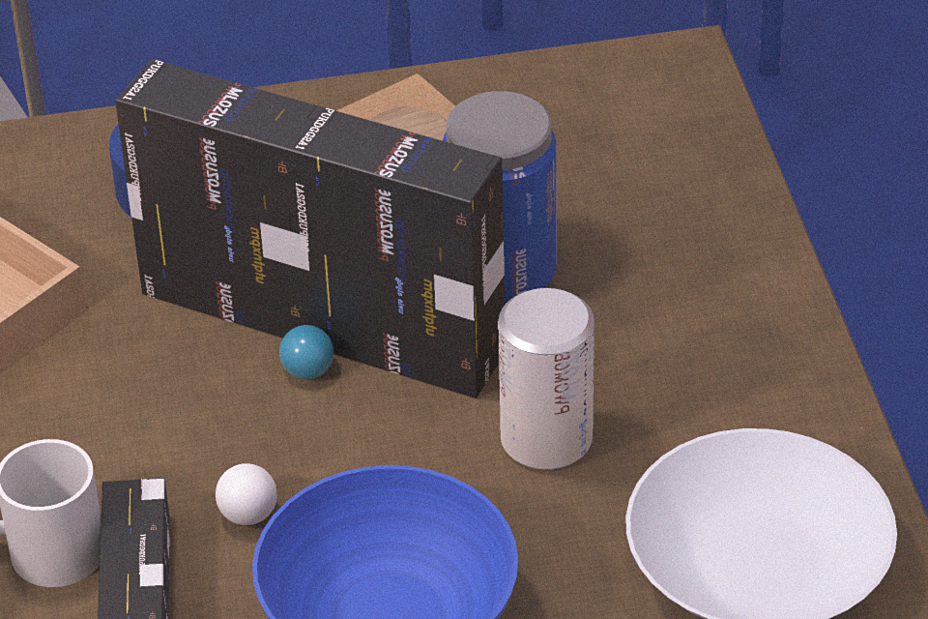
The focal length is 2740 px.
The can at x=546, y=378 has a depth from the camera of 1.9 m.
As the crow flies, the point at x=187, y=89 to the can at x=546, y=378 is 0.3 m.
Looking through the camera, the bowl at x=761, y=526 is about 1.9 m away.
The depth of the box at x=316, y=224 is 2.0 m.
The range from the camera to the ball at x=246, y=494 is 1.9 m.
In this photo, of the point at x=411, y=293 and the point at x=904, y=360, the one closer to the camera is the point at x=411, y=293.
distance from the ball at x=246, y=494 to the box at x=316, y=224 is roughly 0.2 m
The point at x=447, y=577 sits 1.9 m from the camera.
